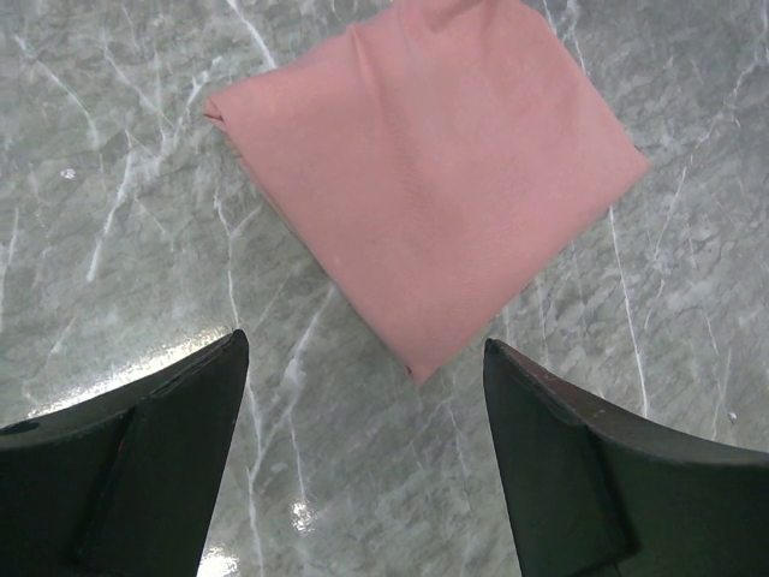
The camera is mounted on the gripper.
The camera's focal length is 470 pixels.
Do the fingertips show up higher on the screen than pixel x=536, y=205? No.
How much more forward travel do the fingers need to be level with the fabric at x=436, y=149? 20.4 centimeters.
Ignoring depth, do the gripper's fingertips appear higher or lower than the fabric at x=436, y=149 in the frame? Lower.
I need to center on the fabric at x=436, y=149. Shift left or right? Right.
